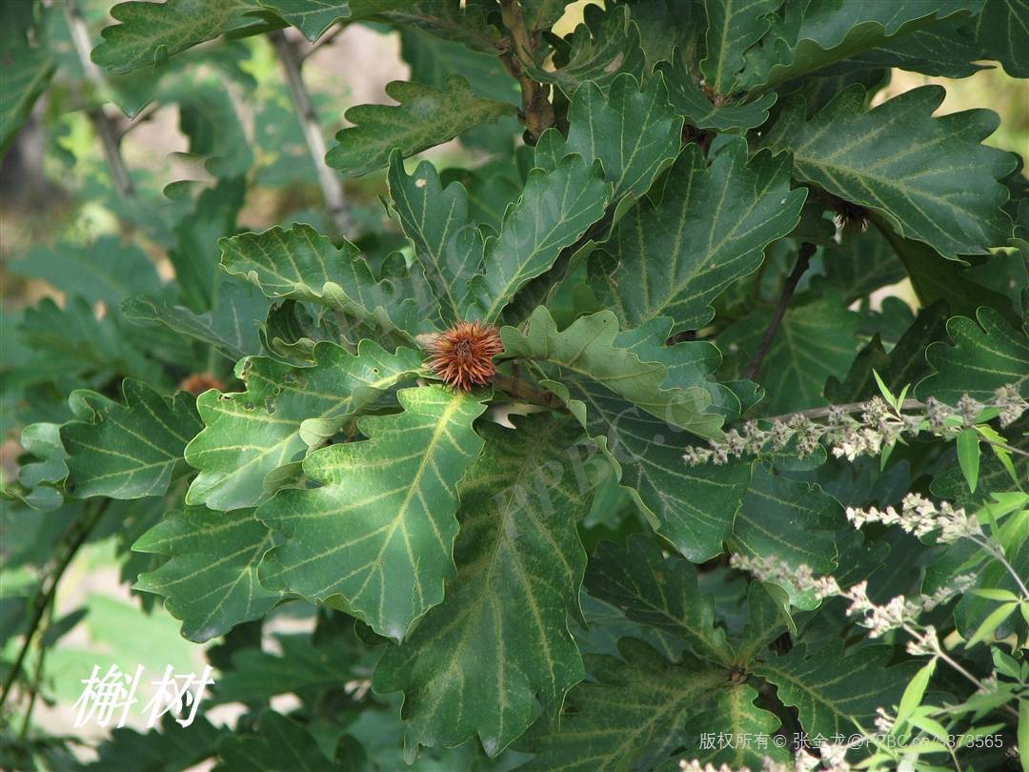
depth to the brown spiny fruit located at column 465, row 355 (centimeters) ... 88.1
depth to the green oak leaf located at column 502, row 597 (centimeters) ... 88.2
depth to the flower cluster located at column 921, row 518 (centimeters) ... 81.2
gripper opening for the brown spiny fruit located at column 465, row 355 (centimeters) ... 3.6
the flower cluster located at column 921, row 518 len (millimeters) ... 60
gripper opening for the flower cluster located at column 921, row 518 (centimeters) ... 1.8
